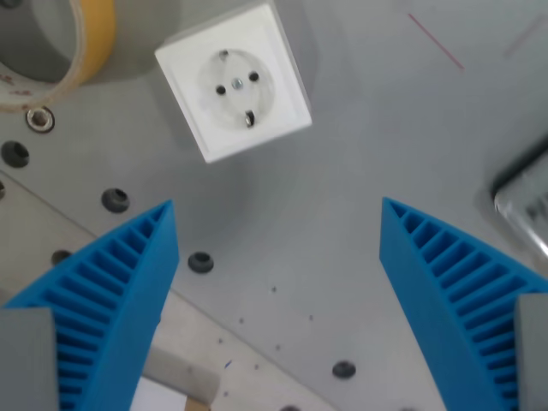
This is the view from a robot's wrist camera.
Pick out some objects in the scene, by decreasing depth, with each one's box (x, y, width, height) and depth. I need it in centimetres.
silver metal object: [494, 154, 54, 104], 32.3 cm
silver metal object: [26, 107, 29, 27], 31.8 cm
silver metal object: [231, 78, 13, 12], 27.6 cm
white power socket: [156, 1, 156, 162], 27.5 cm
yellow tape roll: [0, 0, 116, 112], 26.0 cm

